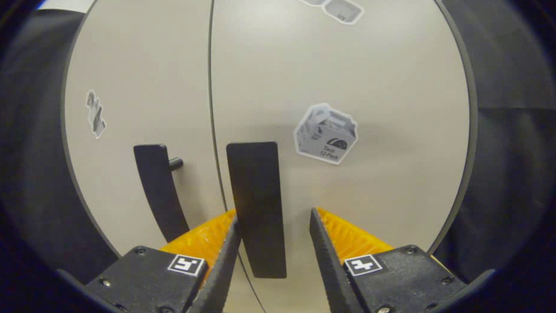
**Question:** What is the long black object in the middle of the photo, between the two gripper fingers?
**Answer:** It is a flat black door handle.

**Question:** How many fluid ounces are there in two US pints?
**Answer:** There are 32 US fluid ounces in two US pints.

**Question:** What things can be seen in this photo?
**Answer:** There are pale cabinet doors with two black handles, some grey stickers, dark fabric at the sides, and a gripper with orange fingers and black-and-white markers.

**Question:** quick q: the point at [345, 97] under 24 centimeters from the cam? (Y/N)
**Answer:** Y

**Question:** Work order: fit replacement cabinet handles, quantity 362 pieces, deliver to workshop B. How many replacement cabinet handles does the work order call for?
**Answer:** The work order calls for 362 pieces.

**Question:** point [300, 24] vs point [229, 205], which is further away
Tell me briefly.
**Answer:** Point [229, 205], by depth.

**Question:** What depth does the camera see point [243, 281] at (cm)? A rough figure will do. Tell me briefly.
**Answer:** Roughly 20 centimeters from the viewpoint.

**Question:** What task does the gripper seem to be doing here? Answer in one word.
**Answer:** Opening

